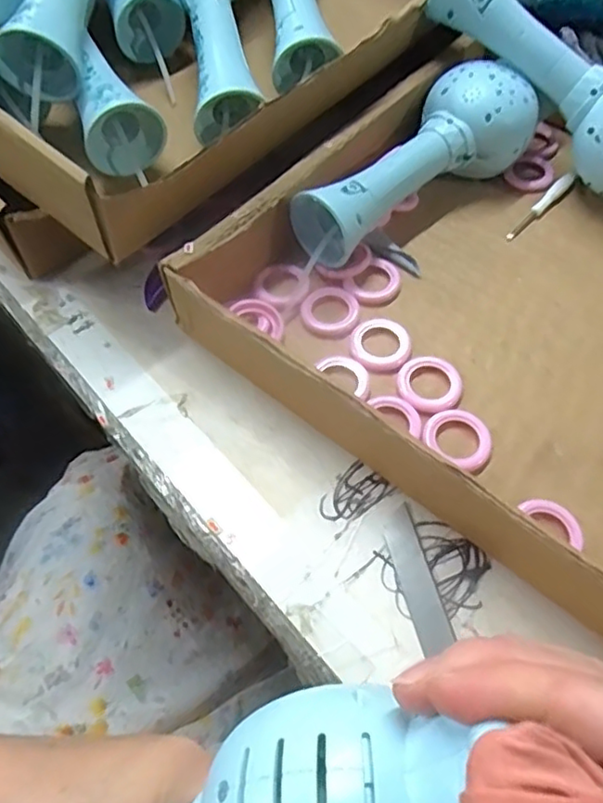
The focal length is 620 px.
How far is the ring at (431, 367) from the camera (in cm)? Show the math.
Edge pixels: (396, 385), (462, 385)
Real size: about 3.9 cm
Size in the image = 462 - 396 = 66 px
Distance from the camera = focal length * real size / size in the image = 620 * 3.9 / 66 = 36.6 cm
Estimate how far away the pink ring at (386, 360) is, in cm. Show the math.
Edge pixels: (349, 345), (411, 345)
Real size: about 3.7 cm
Size in the image = 411 - 349 = 62 px
Distance from the camera = focal length * real size / size in the image = 620 * 3.7 / 62 = 37.0 cm
